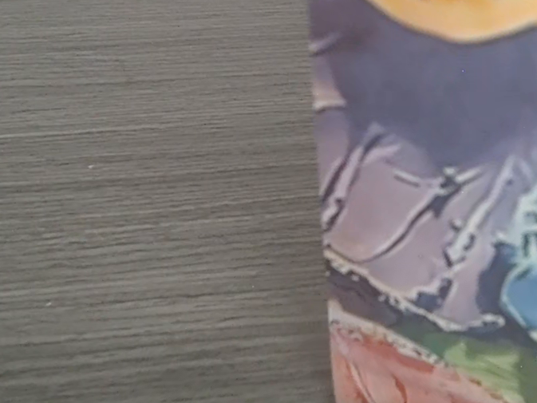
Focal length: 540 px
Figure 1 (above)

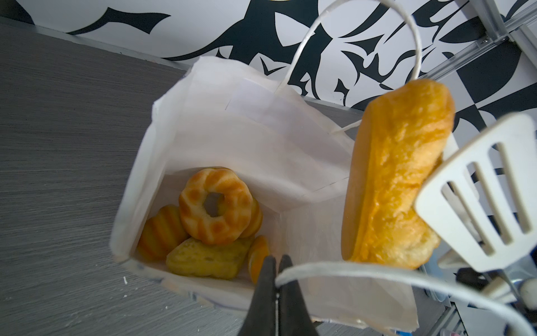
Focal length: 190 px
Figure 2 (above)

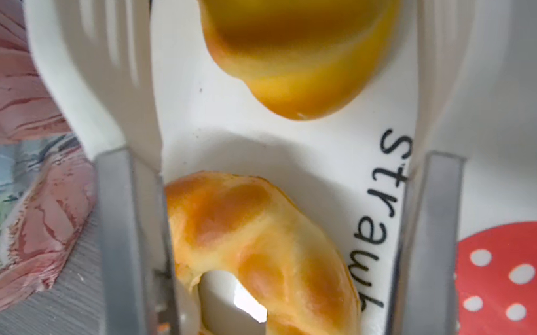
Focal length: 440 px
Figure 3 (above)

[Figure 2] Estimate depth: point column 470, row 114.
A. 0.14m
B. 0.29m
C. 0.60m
C
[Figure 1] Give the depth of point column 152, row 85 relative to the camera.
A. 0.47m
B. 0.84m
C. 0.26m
C
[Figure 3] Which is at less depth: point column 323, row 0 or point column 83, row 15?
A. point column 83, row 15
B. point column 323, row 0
A
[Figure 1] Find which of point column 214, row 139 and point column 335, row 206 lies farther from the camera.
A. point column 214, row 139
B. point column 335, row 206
A
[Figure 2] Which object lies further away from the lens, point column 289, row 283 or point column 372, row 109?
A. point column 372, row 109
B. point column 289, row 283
A
